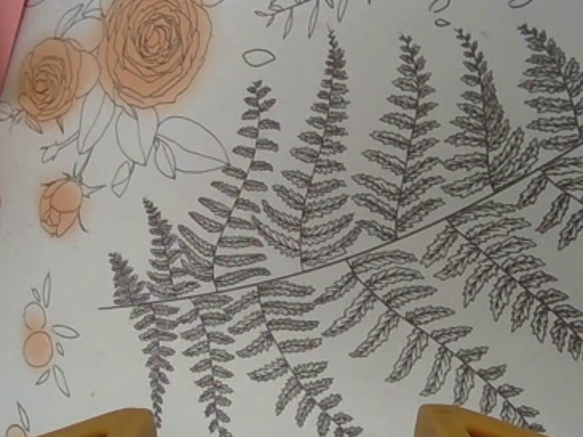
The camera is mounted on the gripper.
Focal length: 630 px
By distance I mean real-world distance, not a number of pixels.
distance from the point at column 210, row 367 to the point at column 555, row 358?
It's about 0.083 metres.
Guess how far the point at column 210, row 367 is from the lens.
It's 0.162 metres away.
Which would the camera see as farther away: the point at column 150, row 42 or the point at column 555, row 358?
Farther: the point at column 150, row 42
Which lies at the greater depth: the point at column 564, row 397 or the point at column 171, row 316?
The farther one is the point at column 171, row 316.
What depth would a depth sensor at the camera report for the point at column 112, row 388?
Its depth is about 0.176 metres.
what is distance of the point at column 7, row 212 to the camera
Its depth is about 0.199 metres.
